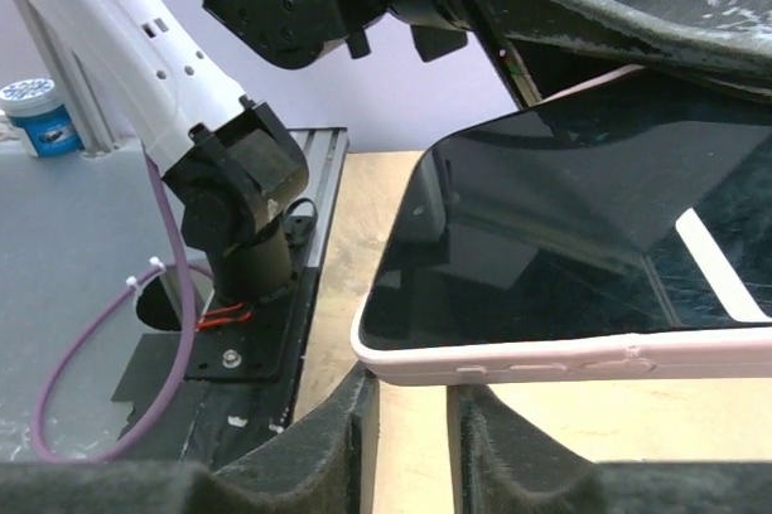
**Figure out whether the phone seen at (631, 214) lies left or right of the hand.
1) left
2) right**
2

